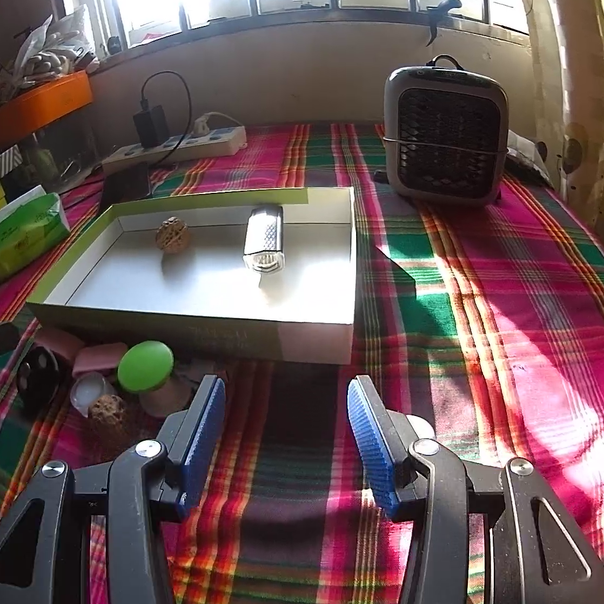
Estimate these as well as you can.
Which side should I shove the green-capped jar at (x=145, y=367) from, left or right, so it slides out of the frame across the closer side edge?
Right.

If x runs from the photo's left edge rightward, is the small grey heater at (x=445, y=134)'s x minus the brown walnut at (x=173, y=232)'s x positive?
Yes.

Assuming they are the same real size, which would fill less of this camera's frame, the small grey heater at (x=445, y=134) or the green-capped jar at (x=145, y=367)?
The small grey heater.

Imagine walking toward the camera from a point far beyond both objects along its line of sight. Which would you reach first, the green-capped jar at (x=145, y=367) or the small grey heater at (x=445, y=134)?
The small grey heater.

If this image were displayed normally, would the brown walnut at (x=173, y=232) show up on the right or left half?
Left.

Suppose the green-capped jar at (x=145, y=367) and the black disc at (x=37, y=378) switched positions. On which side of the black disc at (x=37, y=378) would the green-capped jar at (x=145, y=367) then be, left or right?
Left.

